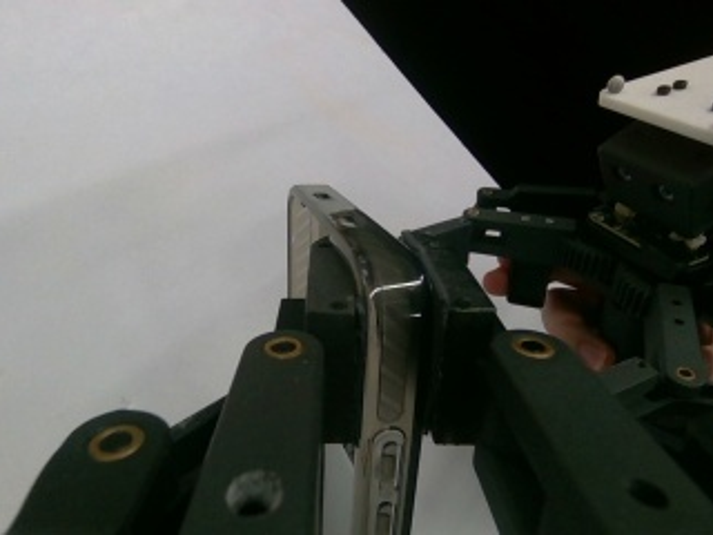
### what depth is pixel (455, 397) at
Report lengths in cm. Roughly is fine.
8 cm

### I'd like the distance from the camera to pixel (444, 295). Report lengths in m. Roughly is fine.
0.08 m

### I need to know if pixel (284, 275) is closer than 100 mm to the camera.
No

